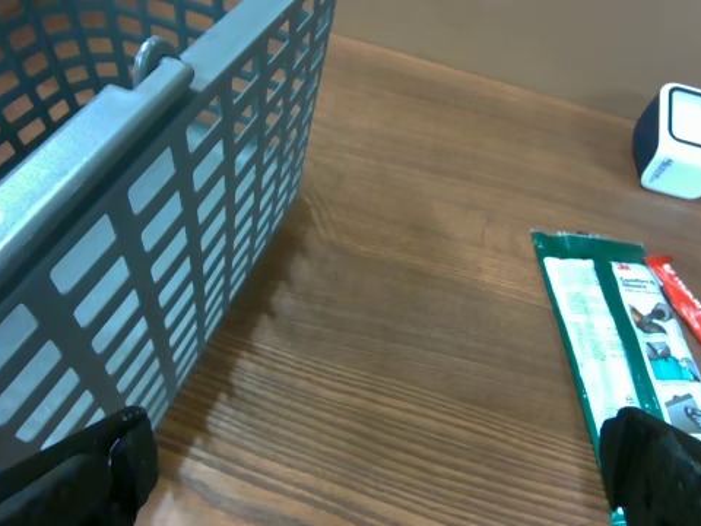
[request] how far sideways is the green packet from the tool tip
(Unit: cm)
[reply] Right 22.5 centimetres.
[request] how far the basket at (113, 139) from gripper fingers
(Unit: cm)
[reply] Approximately 10.8 centimetres.
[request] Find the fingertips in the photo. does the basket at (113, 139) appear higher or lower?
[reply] Higher.
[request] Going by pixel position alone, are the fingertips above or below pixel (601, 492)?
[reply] Above.
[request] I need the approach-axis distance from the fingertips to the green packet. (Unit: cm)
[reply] Approximately 27.4 centimetres.
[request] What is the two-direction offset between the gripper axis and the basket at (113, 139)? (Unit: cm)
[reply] Left 7.5 centimetres, then up 4.6 centimetres.
